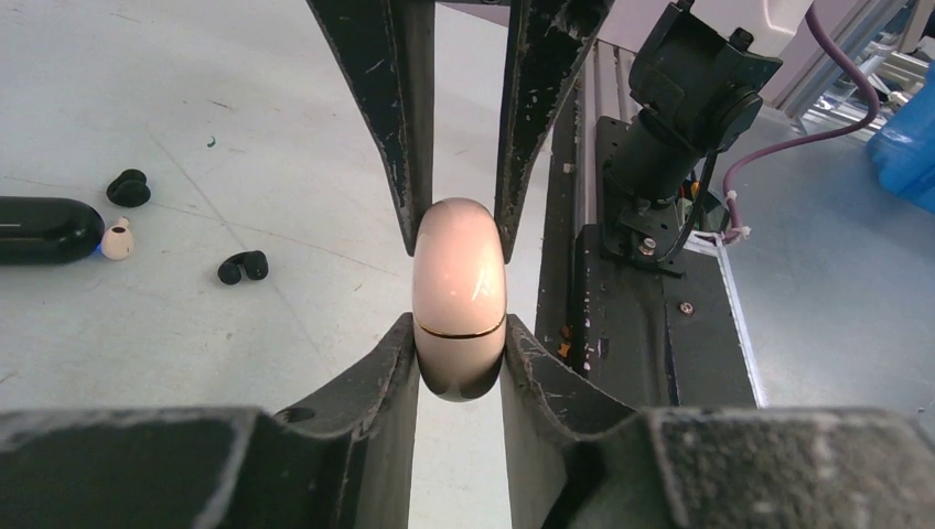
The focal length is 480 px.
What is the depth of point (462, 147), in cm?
41.0
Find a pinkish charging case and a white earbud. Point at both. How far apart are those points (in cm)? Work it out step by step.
Pinkish charging case: at (460, 281), depth ~ 10.9 cm
White earbud: at (115, 238), depth ~ 25.3 cm
Offset across the image ~ 19.0 cm
Depth offset = 25.3 - 10.9 = 14.4 cm
Distance = sqrt(offset across the image**2 + depth offset**2) = sqrt(19.0**2 + 14.4**2) = 23.8 cm
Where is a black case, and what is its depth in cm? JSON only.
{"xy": [39, 230], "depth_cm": 23.7}
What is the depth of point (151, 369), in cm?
22.9
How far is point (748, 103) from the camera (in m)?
0.31
